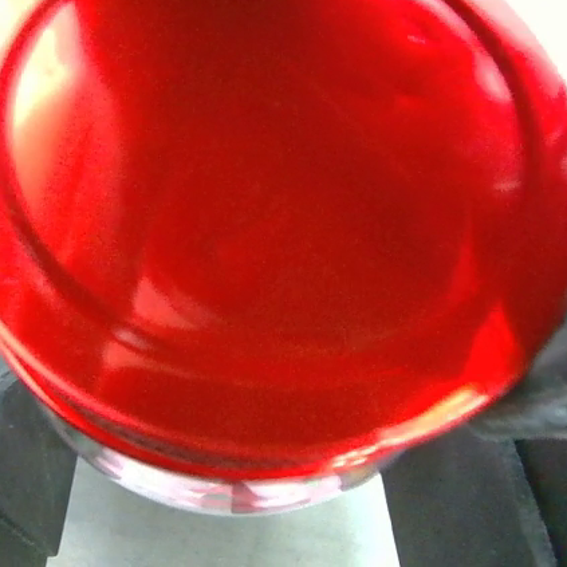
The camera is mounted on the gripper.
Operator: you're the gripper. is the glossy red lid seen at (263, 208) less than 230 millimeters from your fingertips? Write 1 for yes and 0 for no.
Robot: 1
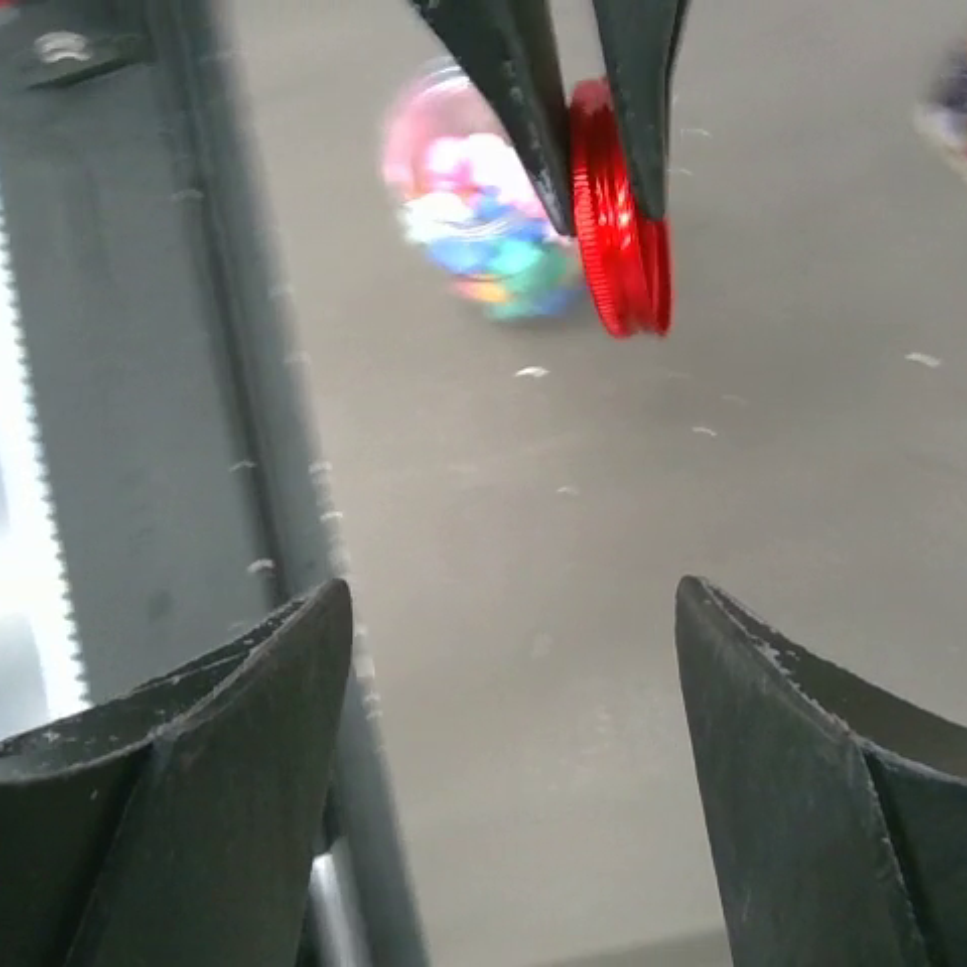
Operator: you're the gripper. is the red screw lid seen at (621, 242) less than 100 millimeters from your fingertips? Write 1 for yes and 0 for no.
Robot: 1
